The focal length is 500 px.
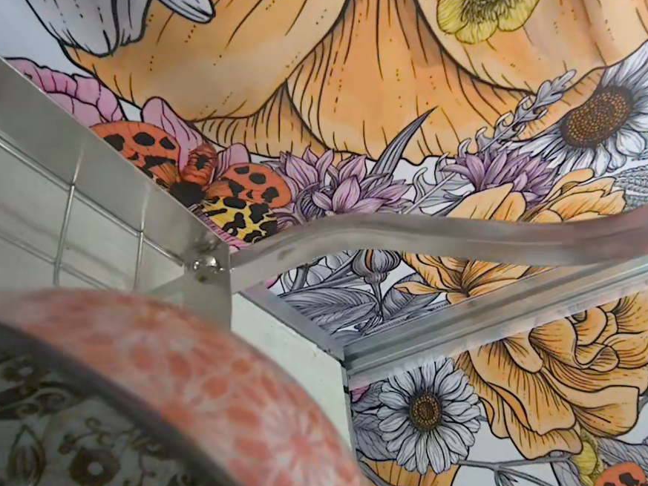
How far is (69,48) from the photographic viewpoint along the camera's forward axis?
28.2 centimetres

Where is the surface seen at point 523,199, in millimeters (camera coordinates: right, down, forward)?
(177, -34, 423)

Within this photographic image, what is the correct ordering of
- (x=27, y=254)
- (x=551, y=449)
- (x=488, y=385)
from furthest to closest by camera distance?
(x=488, y=385) → (x=551, y=449) → (x=27, y=254)

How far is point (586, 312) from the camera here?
1.675 feet

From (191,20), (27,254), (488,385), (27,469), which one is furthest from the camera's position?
(488,385)

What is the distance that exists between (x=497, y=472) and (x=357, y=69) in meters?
0.400

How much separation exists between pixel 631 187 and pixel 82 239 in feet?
1.416

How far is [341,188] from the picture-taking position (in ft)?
1.270

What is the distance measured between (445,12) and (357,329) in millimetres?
370

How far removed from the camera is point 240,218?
15.93 inches

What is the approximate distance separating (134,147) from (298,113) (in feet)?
0.352

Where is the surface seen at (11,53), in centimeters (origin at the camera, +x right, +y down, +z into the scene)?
(-15.8, -9.1, 28.3)

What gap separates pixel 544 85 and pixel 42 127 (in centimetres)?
29.0

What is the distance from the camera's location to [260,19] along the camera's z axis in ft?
0.905

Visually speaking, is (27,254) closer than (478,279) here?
Yes

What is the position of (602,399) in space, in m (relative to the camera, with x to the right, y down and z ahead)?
(0.282, 0.149, 0.467)

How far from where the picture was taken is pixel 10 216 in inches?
7.91

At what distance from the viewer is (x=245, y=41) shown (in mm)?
285

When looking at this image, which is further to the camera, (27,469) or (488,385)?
(488,385)

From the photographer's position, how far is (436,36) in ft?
0.958

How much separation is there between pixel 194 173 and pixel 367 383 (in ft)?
1.140

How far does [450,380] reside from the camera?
1.817ft
